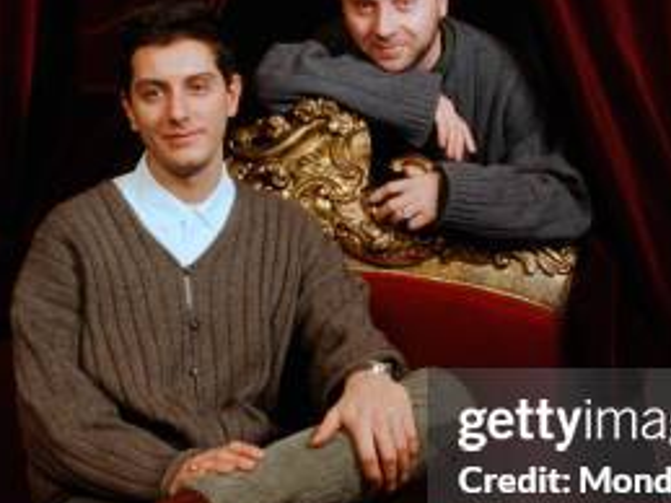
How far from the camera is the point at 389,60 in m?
2.79

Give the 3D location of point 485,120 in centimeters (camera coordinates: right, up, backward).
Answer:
(23, 20, -283)

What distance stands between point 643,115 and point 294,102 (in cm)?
51

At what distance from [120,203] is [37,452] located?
340 mm

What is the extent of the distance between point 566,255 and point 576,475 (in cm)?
35

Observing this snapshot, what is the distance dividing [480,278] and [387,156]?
242 millimetres

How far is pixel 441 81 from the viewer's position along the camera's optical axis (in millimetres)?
2828

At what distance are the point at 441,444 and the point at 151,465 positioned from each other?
420 mm

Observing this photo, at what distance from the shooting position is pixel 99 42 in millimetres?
2714

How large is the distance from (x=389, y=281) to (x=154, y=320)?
21.9 inches

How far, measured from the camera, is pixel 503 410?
265cm

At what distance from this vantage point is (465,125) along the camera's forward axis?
2.81 meters

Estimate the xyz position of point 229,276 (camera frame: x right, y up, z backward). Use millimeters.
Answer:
(-132, -31, -2319)

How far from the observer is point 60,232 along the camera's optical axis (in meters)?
2.31

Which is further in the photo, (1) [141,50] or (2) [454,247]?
(2) [454,247]

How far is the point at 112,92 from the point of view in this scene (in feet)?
8.88

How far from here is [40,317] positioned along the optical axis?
2.24 metres

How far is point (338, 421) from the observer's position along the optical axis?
2.12m

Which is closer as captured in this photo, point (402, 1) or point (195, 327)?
point (195, 327)

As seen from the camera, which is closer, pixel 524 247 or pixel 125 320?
pixel 125 320

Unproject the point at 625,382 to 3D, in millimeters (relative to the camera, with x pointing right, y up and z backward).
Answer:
(423, -191, -2735)
